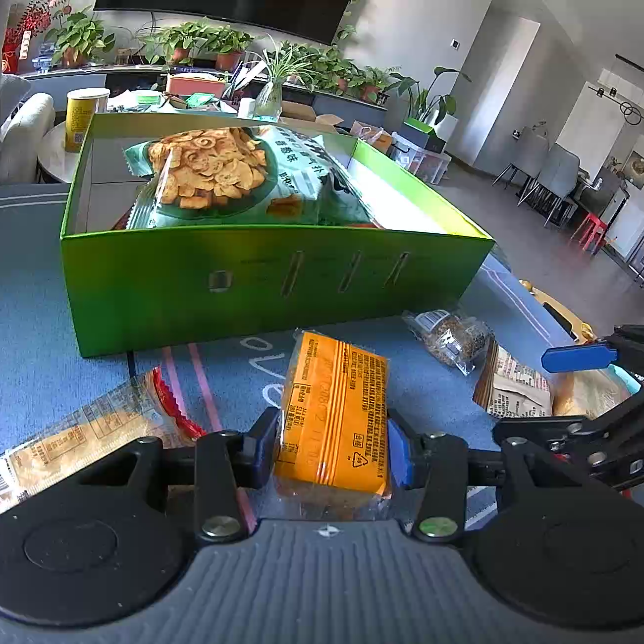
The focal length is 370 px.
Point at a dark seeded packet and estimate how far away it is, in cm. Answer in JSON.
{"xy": [453, 337], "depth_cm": 22.9}
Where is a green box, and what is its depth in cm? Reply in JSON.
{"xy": [259, 283], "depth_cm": 17.9}
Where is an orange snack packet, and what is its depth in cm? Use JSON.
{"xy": [335, 411], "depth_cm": 13.3}
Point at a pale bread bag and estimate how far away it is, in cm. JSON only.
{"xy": [586, 392], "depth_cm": 22.0}
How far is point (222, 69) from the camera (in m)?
1.738
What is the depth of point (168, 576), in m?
0.046
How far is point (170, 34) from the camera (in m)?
1.395
